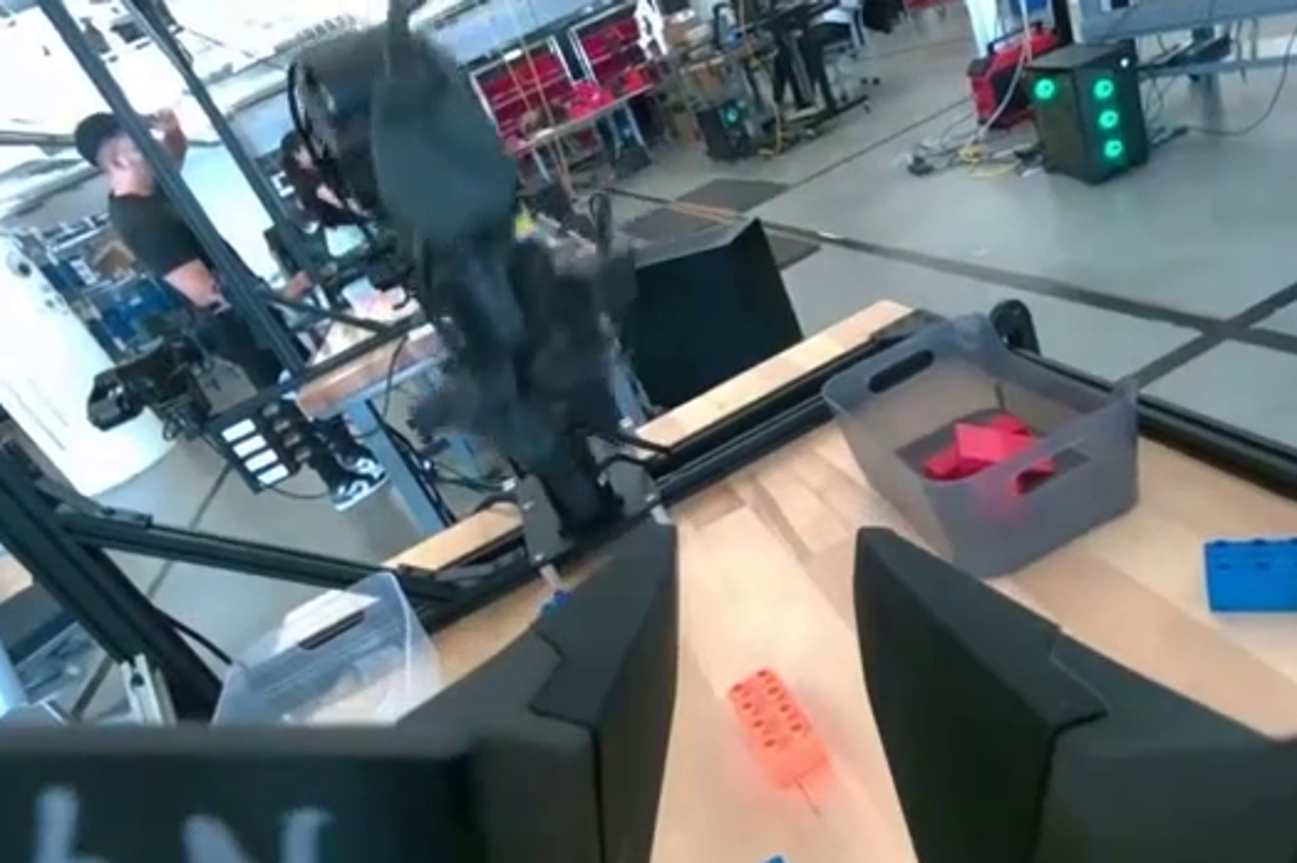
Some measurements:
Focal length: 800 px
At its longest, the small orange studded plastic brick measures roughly 2.5 inches.
